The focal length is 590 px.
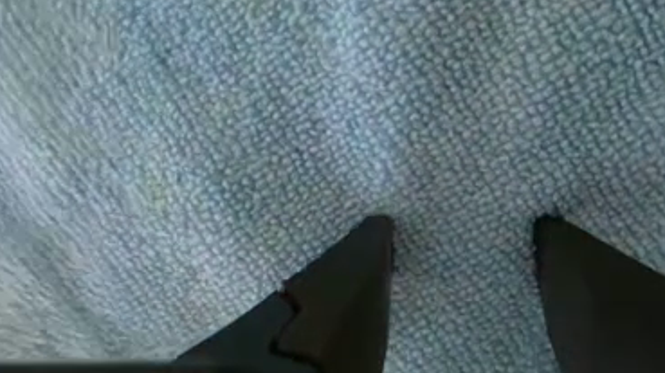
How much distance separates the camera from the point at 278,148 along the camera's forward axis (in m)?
0.093

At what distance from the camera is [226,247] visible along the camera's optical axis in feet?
0.333

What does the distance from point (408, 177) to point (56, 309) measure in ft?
0.231

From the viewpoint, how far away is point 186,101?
93 mm

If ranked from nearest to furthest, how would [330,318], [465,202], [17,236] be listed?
[330,318] → [465,202] → [17,236]

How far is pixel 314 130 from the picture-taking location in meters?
0.091

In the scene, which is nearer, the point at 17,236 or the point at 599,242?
the point at 599,242

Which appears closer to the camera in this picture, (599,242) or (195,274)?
(599,242)

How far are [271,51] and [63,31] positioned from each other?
3.3cm

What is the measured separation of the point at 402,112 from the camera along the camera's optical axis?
0.086 m

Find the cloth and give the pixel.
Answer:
[462,81]

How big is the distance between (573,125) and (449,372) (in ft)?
0.159

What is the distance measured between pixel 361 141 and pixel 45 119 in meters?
0.051

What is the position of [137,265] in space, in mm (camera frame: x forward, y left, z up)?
(107, 33, -13)

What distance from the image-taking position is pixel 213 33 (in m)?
0.089

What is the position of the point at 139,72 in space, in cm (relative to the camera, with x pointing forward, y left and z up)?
(9.3, 2.9, 1.8)

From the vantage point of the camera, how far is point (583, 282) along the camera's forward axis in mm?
78

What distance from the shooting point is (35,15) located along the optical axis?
0.095 m
